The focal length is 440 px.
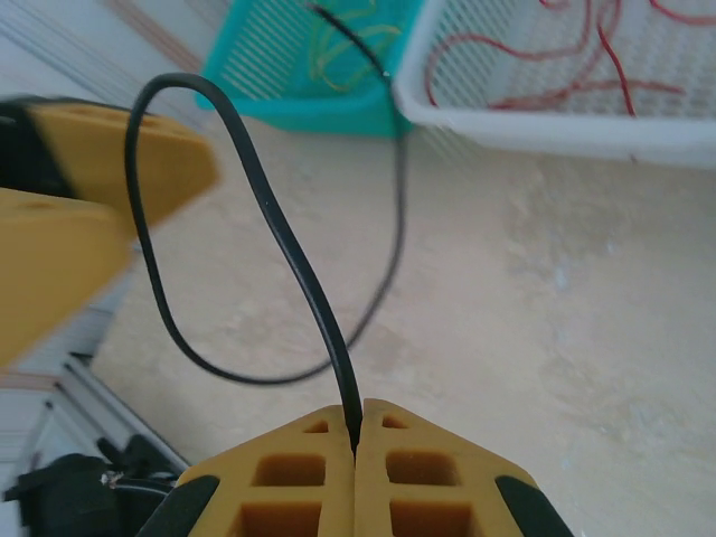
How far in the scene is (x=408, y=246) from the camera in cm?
41.7

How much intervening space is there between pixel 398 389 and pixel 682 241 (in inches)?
9.49

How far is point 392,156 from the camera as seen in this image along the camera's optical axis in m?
0.460

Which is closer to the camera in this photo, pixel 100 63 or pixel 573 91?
pixel 573 91

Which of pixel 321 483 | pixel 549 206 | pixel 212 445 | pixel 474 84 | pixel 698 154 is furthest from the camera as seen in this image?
pixel 212 445

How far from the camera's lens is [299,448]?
73 millimetres

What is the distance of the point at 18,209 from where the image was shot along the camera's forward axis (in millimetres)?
88

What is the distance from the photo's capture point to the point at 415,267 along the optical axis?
40.7 cm

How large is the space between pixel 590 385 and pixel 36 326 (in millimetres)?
328

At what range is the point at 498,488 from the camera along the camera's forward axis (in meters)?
0.061

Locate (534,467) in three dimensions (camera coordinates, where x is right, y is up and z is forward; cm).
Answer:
(12.8, -14.4, 31.2)

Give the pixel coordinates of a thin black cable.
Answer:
(317, 302)

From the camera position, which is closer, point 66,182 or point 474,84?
point 66,182

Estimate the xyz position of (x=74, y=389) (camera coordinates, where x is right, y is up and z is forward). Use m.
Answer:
(-0.400, -0.177, 0.622)

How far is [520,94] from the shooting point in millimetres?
398

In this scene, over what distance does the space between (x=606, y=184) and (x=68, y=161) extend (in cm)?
35.6

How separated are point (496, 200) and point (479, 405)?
17.4 cm

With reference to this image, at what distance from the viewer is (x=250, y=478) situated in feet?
0.210
